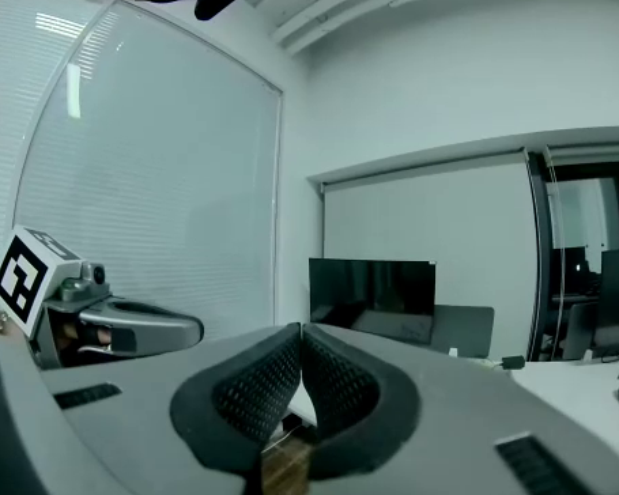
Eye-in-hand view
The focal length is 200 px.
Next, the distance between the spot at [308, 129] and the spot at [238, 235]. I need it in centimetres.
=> About 99.7 cm apart.
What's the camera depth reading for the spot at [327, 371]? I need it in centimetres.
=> About 8.6 cm from the camera.
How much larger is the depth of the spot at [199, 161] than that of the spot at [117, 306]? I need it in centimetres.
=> Depth difference is 74.0 cm.
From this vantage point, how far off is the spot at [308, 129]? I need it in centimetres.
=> 143.8 cm, roughly.
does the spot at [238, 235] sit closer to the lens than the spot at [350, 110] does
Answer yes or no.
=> Yes
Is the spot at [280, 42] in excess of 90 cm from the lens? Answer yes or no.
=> Yes
